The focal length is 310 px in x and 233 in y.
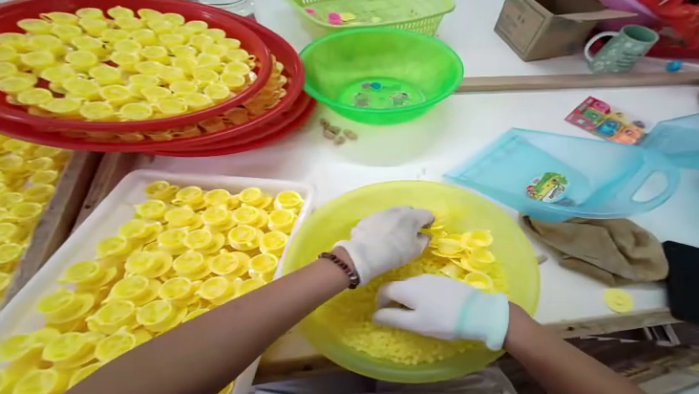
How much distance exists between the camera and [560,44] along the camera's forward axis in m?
0.628

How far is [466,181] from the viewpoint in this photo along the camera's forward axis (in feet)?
1.597

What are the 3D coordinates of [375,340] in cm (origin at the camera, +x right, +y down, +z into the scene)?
(2.8, 19.6, 32.0)

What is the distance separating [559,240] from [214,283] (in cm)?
45.4

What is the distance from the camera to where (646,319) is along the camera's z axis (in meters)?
0.337

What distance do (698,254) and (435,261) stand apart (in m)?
0.417

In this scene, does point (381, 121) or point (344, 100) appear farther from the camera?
point (344, 100)

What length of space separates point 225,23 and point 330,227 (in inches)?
18.25

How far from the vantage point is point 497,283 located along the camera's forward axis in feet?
1.160

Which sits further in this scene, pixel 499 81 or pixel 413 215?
pixel 499 81

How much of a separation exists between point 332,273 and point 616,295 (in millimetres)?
410

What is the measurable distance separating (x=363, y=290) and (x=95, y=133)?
1.409 ft

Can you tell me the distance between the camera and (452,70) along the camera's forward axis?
0.522 meters

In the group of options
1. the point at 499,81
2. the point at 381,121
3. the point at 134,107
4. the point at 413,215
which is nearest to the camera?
the point at 413,215

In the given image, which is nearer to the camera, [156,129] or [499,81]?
[156,129]

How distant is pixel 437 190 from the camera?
400 millimetres

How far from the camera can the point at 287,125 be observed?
54.2 centimetres

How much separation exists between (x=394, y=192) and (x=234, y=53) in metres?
0.370

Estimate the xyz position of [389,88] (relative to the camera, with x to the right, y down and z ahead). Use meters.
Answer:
(0.083, -0.293, 0.634)

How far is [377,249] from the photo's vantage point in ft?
0.986

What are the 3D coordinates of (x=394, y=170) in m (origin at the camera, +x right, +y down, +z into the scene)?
(0.078, -0.058, 0.525)

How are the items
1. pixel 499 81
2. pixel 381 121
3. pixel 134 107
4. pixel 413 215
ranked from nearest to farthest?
pixel 413 215 → pixel 134 107 → pixel 381 121 → pixel 499 81

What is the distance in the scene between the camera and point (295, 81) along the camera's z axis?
20.32 inches
